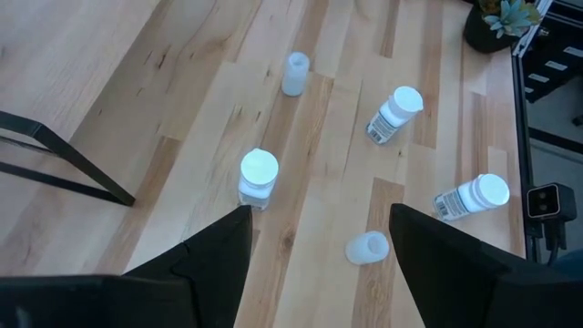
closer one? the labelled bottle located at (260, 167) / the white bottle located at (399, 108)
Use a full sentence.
Comparing the labelled bottle located at (260, 167) and the white bottle located at (399, 108), the smaller distance from the camera belongs to the labelled bottle.
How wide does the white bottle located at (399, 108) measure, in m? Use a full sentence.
The white bottle located at (399, 108) is approximately 0.035 m in width.
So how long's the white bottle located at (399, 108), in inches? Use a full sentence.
Taking its longest dimension, the white bottle located at (399, 108) measures about 3.4 in.
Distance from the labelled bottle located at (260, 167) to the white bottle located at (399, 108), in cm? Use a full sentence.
The distance of the white bottle located at (399, 108) from the labelled bottle located at (260, 167) is about 19.3 cm.
